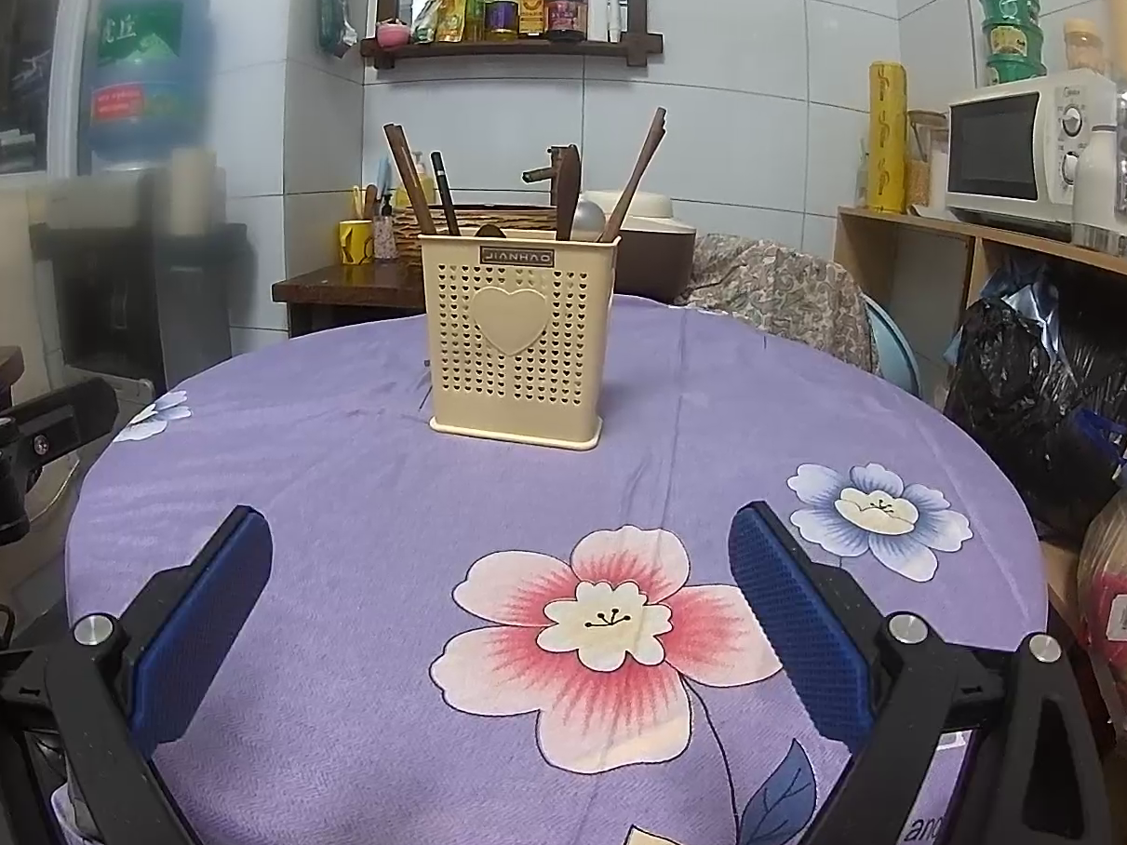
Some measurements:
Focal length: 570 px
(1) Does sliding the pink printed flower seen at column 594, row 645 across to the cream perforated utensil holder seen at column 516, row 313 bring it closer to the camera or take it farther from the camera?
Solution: Farther.
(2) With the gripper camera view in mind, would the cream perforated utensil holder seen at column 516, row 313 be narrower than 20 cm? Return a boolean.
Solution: True
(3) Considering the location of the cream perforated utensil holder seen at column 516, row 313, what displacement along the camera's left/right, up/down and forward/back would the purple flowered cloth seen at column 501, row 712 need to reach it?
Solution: Right 1.1 cm; up 16.9 cm; forward 21.0 cm.
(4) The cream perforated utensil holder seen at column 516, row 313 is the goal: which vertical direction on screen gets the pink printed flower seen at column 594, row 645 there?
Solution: Up.
